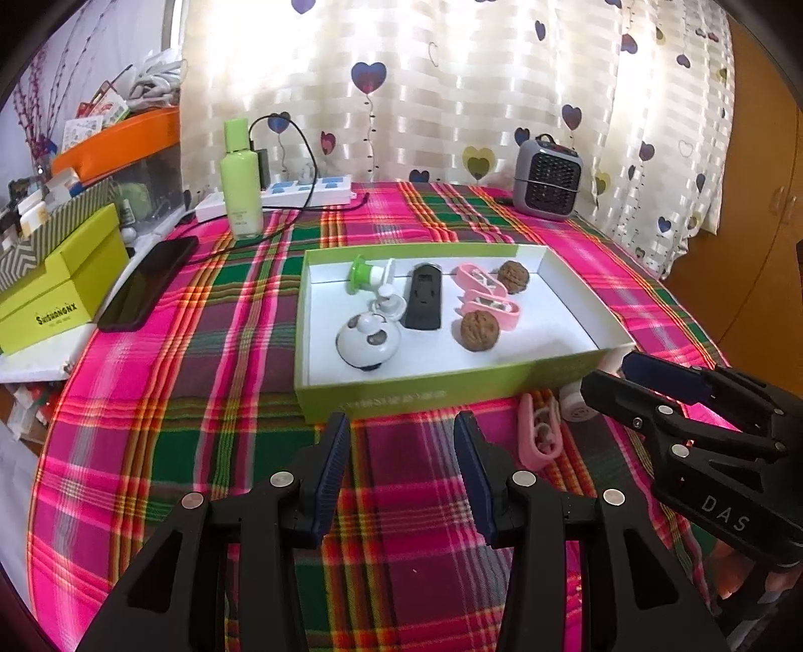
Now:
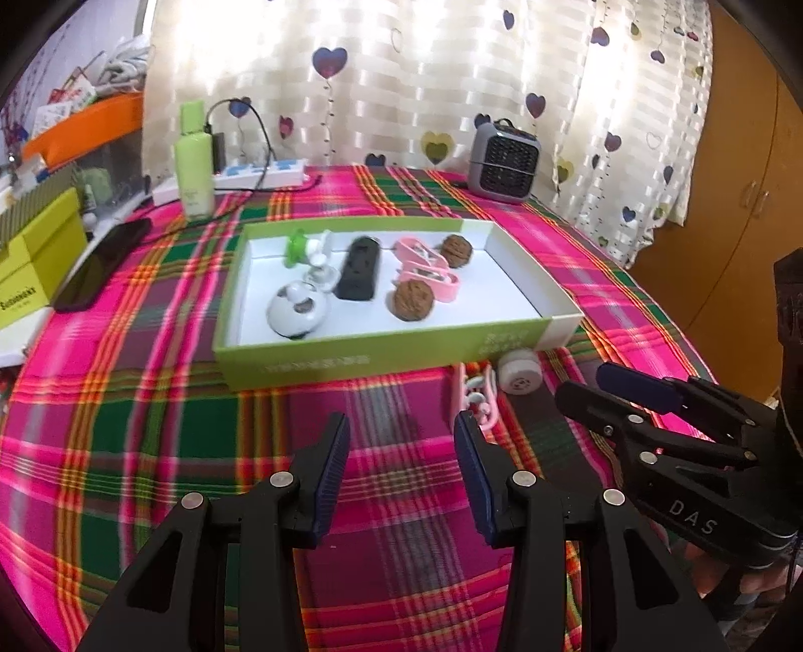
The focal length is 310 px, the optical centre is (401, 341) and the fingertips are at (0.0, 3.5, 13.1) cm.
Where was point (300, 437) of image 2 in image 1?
[379, 468]
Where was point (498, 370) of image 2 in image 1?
[560, 400]
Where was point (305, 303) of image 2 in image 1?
[378, 335]
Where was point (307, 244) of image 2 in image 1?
[371, 272]
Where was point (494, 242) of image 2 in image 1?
[547, 266]
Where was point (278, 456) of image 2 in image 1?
[358, 488]
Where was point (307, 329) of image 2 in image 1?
[380, 361]
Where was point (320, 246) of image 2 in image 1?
[386, 275]
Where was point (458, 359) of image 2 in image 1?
[525, 390]
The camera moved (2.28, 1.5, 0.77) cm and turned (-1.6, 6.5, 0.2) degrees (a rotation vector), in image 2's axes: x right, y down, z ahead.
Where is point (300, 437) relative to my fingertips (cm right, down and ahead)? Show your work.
Match in image 1: (379, 468)
Lens distortion: too large to triangulate
Depth by eye ≈ 14.7 cm
Right of the camera ≈ -5.1 cm
Down from the camera ≈ 4.9 cm
Offset = (right, down, depth) - fingertips = (-5.1, 4.9, 14.7) - (0.0, 3.5, 13.1) = (-5.1, 1.4, 1.6) cm
Between the fingers? no
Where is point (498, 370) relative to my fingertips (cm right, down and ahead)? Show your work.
Match in image 1: (560, 400)
Lens distortion: too large to triangulate
Depth by eye ≈ 18.2 cm
Right of the camera ≈ 5.9 cm
Down from the camera ≈ 1.8 cm
Offset = (right, down, depth) - fingertips = (5.9, 1.8, 18.2) - (0.0, 3.5, 13.1) = (5.9, -1.7, 5.1) cm
Between the fingers? no
